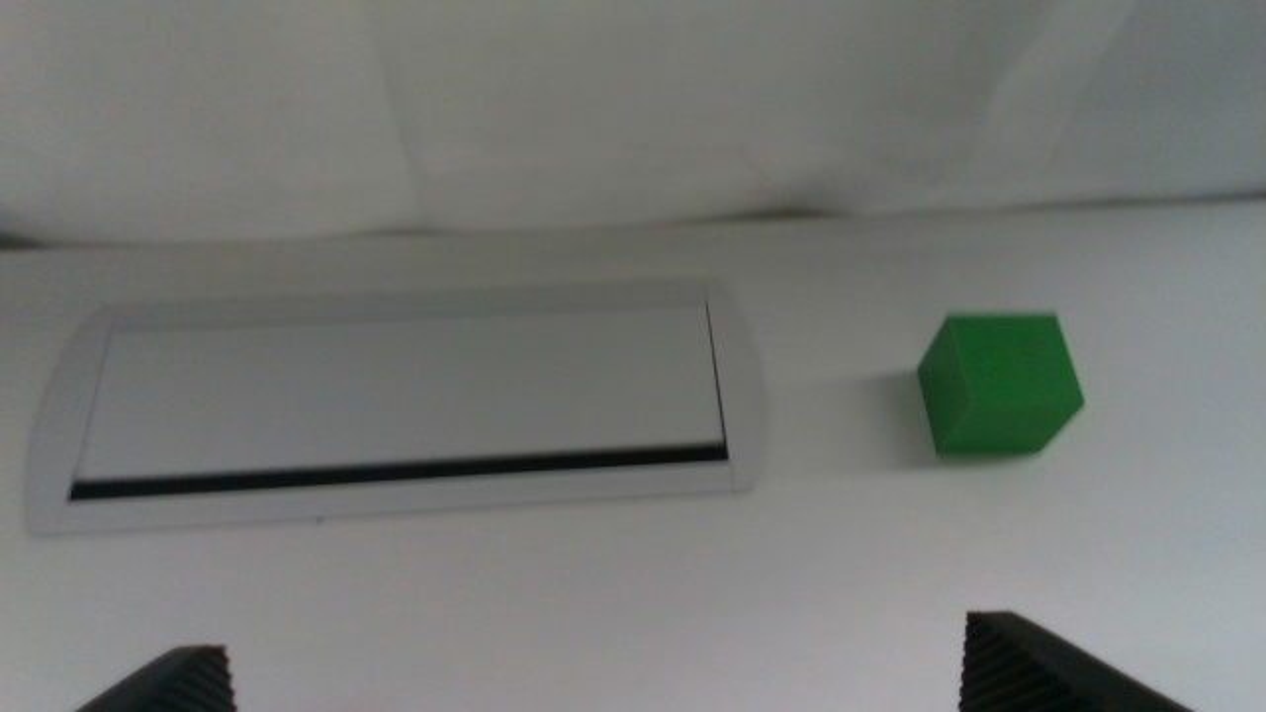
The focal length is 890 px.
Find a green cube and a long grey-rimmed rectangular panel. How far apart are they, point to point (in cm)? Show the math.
Green cube: pixel (1001, 384), depth ≈ 39.6 cm
Long grey-rimmed rectangular panel: pixel (396, 404), depth ≈ 44.5 cm
Gap across the image ≈ 28.0 cm
Depth gap = 44.5 - 39.6 = 4.9 cm
Distance = sqrt(gap across the image^2 + depth gap^2) = sqrt(28.0^2 + 4.9^2) = 28.4 cm
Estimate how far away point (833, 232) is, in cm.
50.2
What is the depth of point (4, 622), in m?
0.391
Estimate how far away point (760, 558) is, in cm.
40.6
